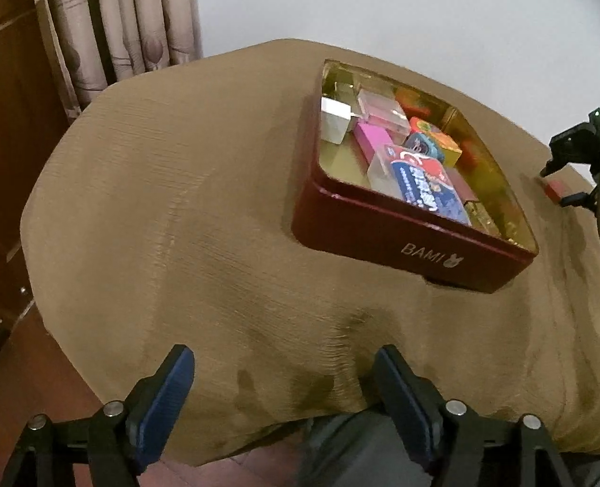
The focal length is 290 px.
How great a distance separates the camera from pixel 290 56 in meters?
0.46

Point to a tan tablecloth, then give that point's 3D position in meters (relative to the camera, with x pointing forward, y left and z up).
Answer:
[202, 216], at (0.189, 0.065, 0.019)

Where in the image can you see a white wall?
(406,3)

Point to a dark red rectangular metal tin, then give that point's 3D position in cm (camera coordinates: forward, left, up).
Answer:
(382, 235), at (15.7, -4.5, 0.5)

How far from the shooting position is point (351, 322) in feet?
0.52

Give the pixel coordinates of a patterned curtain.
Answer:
[122, 12]

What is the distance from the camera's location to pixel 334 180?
0.14 metres

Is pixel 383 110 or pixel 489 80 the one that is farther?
pixel 489 80

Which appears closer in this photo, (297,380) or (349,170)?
(297,380)

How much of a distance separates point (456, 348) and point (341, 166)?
171 millimetres

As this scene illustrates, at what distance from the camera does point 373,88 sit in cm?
30.2

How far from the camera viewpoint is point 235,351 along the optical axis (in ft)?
0.51

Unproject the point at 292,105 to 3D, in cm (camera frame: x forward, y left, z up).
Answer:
(29.2, 0.7, 14.9)

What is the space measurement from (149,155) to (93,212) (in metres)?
0.07

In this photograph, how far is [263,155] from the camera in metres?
0.23

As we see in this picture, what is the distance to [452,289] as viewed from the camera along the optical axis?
0.616 ft

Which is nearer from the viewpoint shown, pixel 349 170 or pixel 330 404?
pixel 330 404

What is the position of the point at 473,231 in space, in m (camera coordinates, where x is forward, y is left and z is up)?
(0.146, -0.099, 0.009)

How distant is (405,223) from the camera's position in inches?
5.78

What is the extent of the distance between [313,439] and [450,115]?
1.238 ft

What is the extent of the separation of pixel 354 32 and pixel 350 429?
2.412 feet
